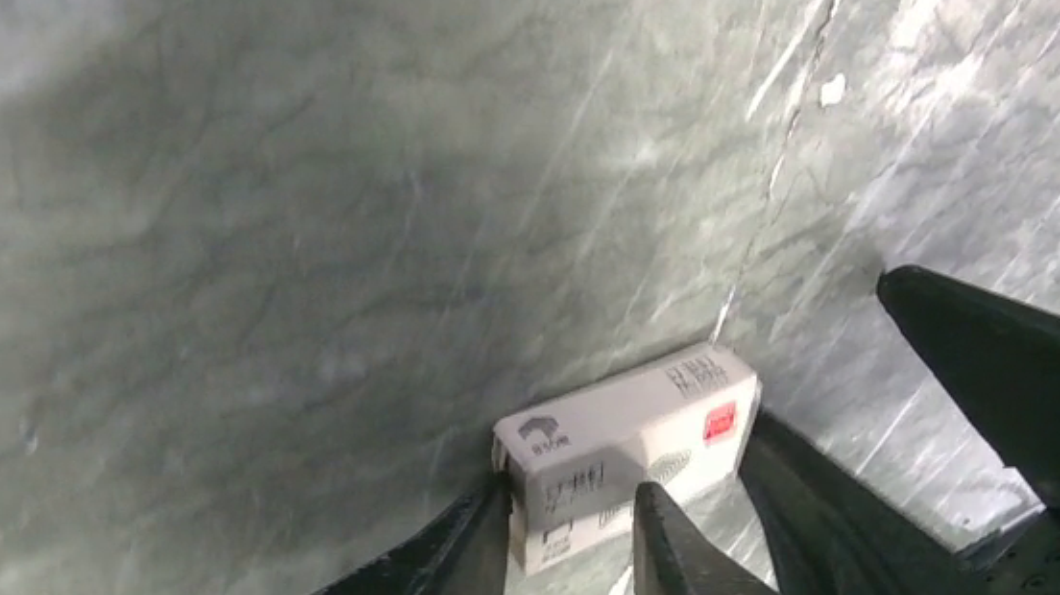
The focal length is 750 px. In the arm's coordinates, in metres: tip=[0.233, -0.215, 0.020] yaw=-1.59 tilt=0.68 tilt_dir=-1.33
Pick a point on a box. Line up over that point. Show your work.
Box: at (669, 423)
Where the gripper would land: (570, 493)
Offset right in the picture ≈ 0.020 m
Offset up in the picture ≈ 0.012 m
Picture right, in the arm's axes = (cos(yaw), sin(yaw)) = (cos(-1.59), sin(-1.59)) = (-0.019, -1.000)
Picture up, in the arm's axes = (-sin(yaw), cos(yaw)) = (1.000, -0.019)
Move = offset right * picture right + offset up * picture up = 0.020 * (-0.019, -1.000) + 0.012 * (1.000, -0.019) = (0.012, -0.020) m
New position = tip + move = (0.233, -0.215) + (0.012, -0.020) = (0.245, -0.235) m
Distance to move = sqrt(0.012^2 + (-0.020)^2) = 0.023 m
Already lined up (within 0.02 m)? 0.023 >= 0.02, so no
